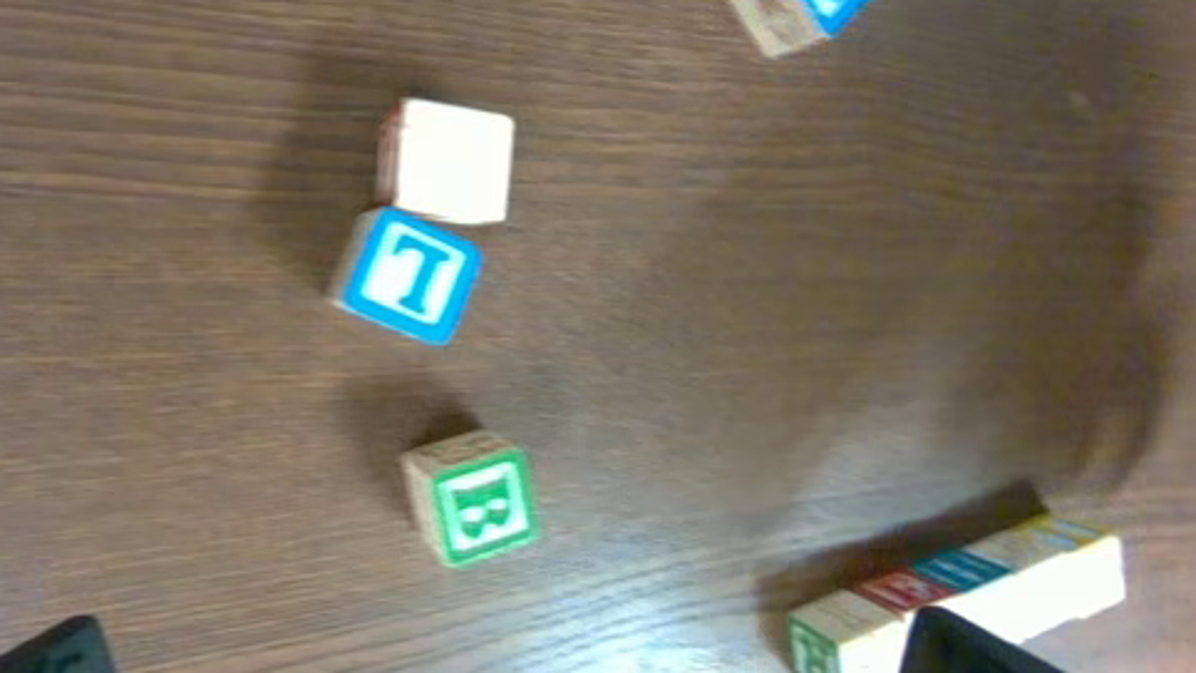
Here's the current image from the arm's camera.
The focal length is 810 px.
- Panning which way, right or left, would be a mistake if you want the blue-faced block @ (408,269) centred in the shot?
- Right
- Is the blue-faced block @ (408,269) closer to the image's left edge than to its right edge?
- Yes
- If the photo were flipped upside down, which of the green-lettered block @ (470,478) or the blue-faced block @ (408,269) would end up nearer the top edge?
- The green-lettered block
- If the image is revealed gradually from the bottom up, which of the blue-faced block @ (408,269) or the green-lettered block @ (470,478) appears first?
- The green-lettered block
